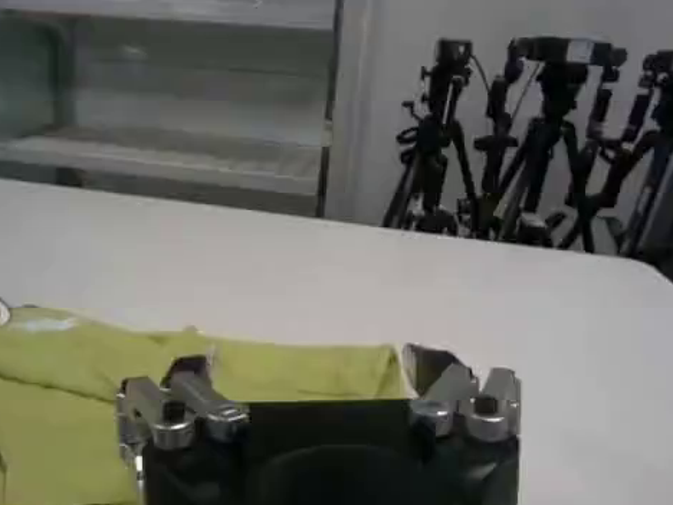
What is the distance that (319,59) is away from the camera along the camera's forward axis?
53.54 inches

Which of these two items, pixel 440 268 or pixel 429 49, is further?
pixel 429 49

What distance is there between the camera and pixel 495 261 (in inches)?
23.84

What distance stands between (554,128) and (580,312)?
0.795m

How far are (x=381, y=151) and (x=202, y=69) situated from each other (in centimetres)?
61.9

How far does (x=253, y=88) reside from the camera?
1.411 metres

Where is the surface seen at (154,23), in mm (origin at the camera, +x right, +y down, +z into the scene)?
(-540, -677, 1380)

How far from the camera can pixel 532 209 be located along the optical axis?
4.128ft

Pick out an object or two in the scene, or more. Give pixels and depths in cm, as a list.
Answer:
- T-shirt [10,381]: 30.7 cm

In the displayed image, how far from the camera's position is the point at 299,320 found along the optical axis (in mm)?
429

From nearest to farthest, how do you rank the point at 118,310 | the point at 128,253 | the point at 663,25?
the point at 118,310
the point at 128,253
the point at 663,25

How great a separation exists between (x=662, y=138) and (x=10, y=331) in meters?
1.331

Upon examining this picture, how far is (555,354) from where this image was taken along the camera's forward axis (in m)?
0.420

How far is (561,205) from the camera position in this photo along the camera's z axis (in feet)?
4.376

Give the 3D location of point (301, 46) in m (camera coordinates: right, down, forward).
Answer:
(-0.102, -0.582, 1.352)

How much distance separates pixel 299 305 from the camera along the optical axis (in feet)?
1.483

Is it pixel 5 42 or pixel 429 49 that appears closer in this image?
pixel 5 42

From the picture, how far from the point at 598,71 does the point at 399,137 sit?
0.561 meters
